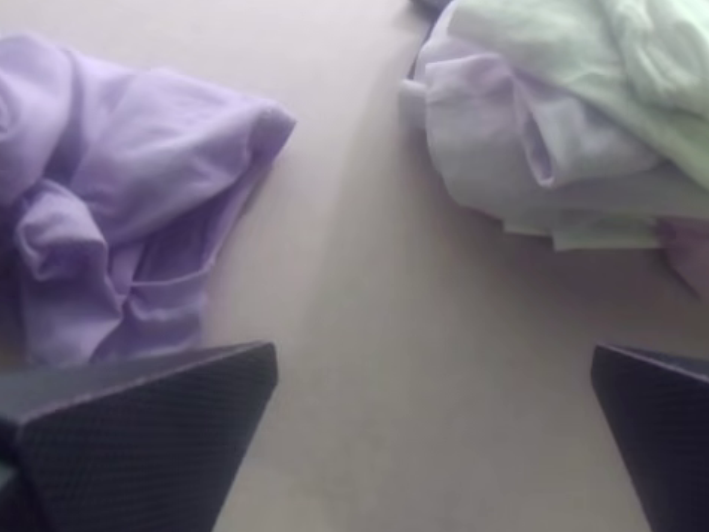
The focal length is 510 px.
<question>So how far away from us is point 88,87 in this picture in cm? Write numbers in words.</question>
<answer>twenty-six centimetres</answer>
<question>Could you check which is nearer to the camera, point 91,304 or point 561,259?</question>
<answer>point 91,304</answer>
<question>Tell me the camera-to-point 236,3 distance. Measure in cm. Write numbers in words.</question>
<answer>thirty-two centimetres</answer>
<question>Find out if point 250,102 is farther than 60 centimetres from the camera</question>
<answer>no</answer>
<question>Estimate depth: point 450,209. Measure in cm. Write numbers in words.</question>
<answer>twenty-nine centimetres</answer>
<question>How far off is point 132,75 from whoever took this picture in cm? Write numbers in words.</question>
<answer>twenty-seven centimetres</answer>
